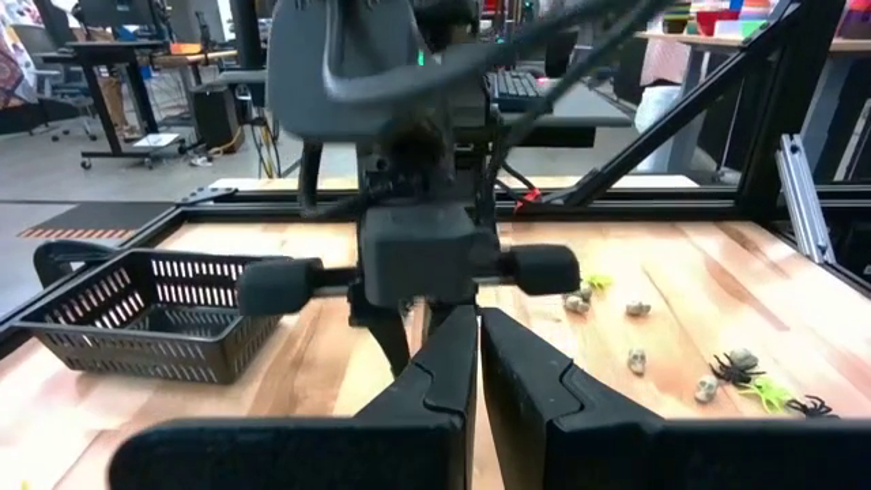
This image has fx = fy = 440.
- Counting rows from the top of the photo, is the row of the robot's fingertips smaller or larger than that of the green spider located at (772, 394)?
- Smaller
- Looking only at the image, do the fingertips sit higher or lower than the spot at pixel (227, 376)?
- Higher
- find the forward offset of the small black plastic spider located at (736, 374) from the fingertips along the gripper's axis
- 16.1 cm
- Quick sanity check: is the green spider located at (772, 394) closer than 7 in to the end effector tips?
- No
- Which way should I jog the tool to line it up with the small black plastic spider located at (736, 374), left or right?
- Right
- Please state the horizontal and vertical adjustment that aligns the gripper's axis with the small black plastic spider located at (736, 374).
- 19.7 cm right; 13.2 cm down
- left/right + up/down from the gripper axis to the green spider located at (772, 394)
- 21.0 cm right; 13.4 cm down
